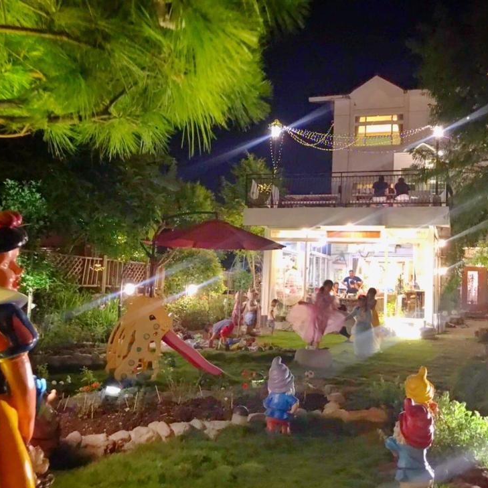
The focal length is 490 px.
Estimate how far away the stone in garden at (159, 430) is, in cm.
457.0
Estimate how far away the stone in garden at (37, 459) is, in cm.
341.6
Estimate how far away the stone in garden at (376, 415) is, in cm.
528.1
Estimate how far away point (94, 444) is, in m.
4.20
